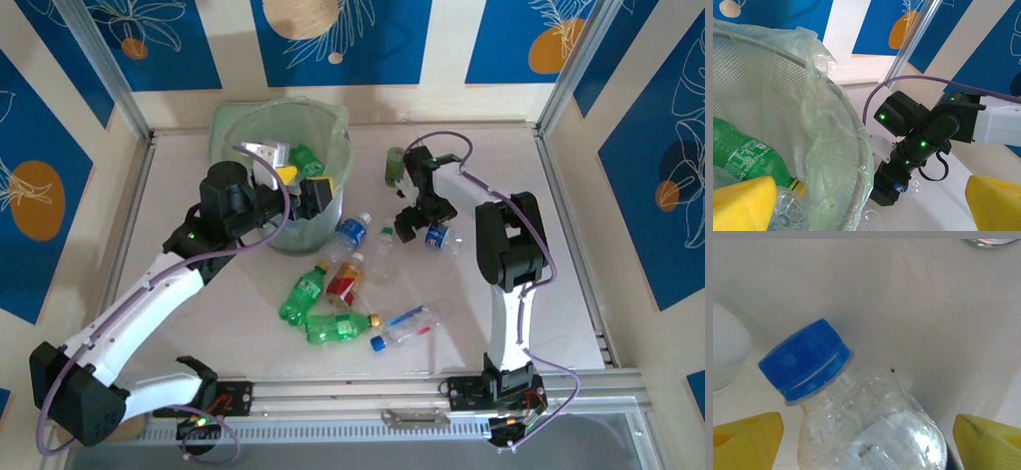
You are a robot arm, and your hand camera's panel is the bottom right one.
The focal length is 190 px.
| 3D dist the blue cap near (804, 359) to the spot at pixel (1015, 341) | 10.9 cm |
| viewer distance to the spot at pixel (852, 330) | 9.5 cm |
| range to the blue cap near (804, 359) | 6.1 cm |
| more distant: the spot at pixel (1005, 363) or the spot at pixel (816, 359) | The spot at pixel (1005, 363) |
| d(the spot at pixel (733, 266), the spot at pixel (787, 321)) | 3.1 cm |
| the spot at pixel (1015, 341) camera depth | 10.1 cm |
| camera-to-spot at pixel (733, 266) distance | 8.1 cm |
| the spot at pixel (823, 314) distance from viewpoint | 9.1 cm |
